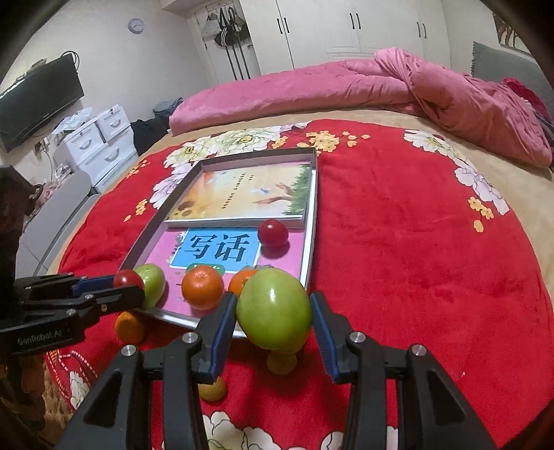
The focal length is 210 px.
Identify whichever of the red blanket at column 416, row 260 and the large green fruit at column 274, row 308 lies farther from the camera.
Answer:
red blanket
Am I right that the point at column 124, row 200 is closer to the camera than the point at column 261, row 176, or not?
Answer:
no
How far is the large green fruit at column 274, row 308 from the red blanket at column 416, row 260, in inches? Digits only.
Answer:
6.4
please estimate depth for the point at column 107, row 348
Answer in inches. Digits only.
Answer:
6.9
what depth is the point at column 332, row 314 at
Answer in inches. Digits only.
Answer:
3.8
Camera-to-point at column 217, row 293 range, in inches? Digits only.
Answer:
7.1
